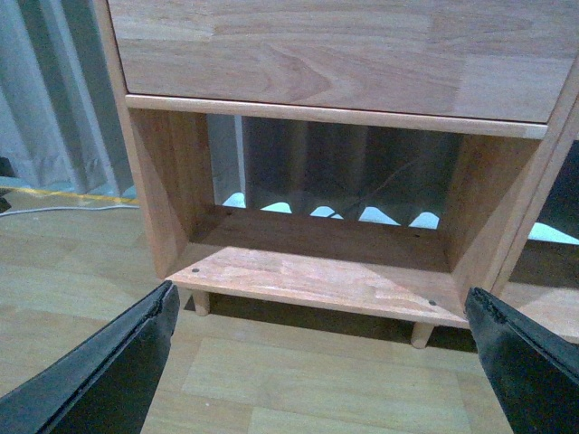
Query: Where in the image do you see a wood floor, and how far from the camera (in centimetres)? Answer "None" if you can't see it.
Result: (317, 390), 65 cm
Query: Tell me the distance between the camera and the spot at (473, 50). Round it.
Result: 38 cm
Query: Point to a short peg leg. Answer "None" if you can't see it.
Result: (202, 304)
Query: More than 100 cm between the camera and the spot at (494, 174)? Write 1 for yes and 0 for no.
Result: 0
